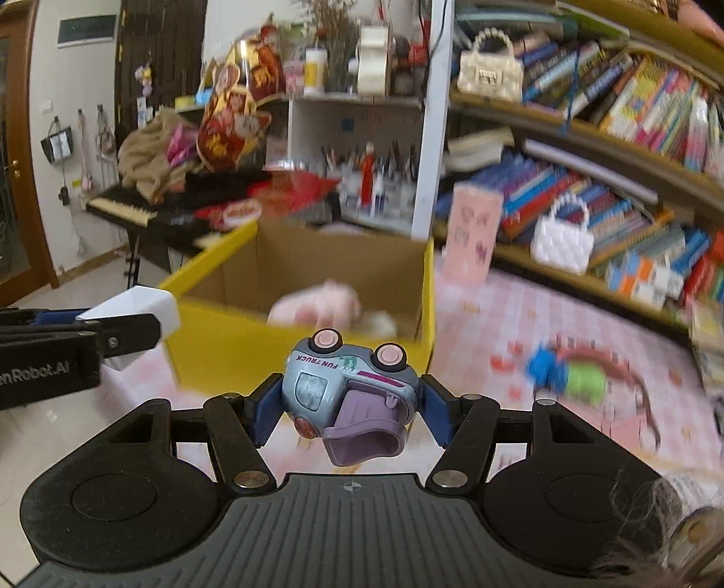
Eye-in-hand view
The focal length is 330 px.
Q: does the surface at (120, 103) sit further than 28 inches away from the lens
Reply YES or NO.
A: YES.
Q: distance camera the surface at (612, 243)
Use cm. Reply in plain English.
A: Looking through the camera, the surface at (612, 243) is about 52.3 centimetres away.
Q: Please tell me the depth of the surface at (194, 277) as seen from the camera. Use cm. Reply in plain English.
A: The distance between the lens and the surface at (194, 277) is 31.2 centimetres.
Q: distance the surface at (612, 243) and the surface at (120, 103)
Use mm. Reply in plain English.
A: From the surface at (612, 243) to the surface at (120, 103) it is 2694 millimetres.
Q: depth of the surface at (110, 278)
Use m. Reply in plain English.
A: From where the picture was taken, the surface at (110, 278) is about 1.910 metres away.
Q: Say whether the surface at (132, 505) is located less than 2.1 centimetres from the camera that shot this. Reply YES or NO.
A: NO.
